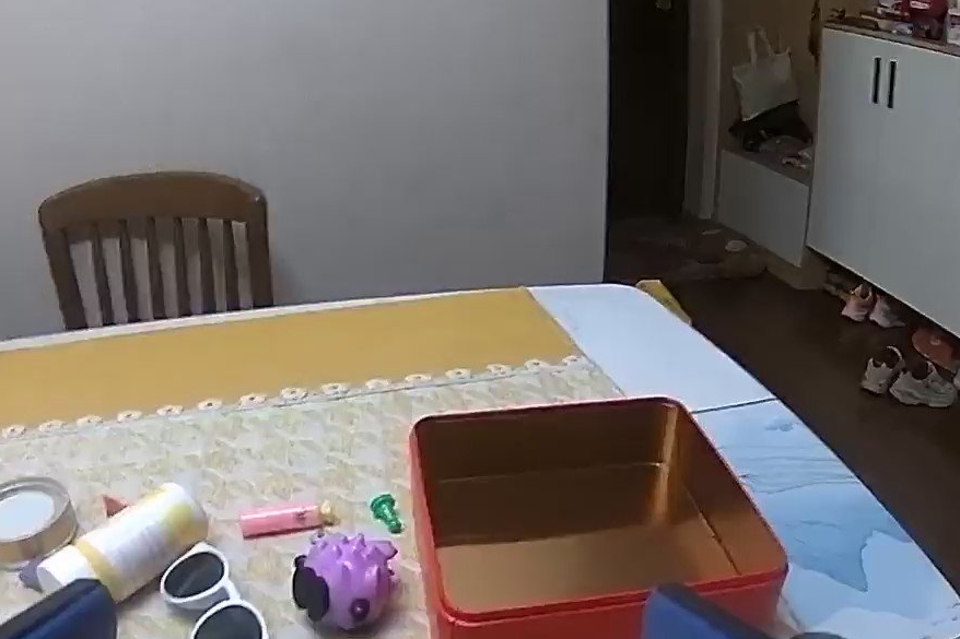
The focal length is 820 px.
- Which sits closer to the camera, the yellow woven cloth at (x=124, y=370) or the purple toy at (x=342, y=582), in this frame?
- The purple toy.
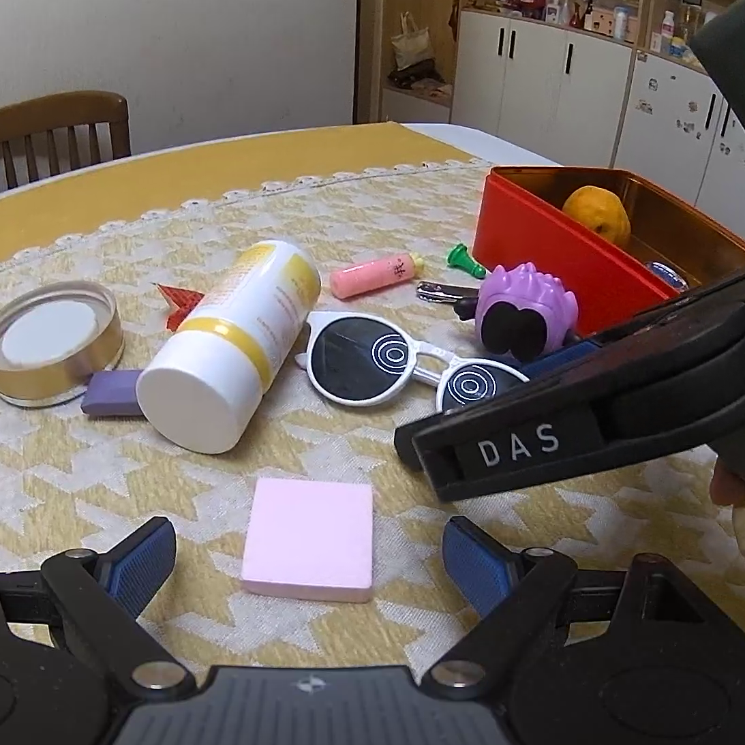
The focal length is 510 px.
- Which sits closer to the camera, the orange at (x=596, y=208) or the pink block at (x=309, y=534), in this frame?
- The pink block.
